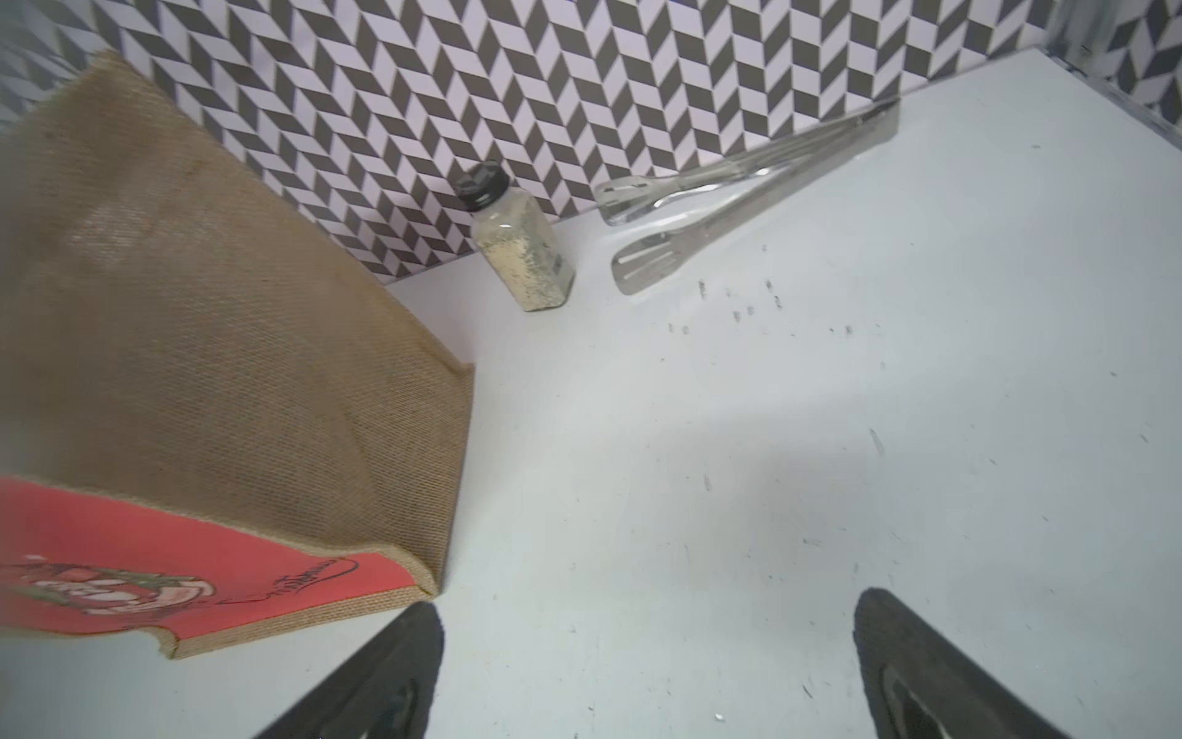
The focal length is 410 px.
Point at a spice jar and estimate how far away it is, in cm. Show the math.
Position in the image: (514, 239)
Endpoints: (484, 255), (545, 219)
Apparent size = √((545 - 484)² + (255 - 219)²) = 71 px
True size ≈ 6.2 cm
Depth = focal length × true size / apparent size = 410 × 6.2 / 71 = 35.8 cm
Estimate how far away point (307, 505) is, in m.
0.210
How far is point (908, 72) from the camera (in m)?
0.383
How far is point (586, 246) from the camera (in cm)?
42.1
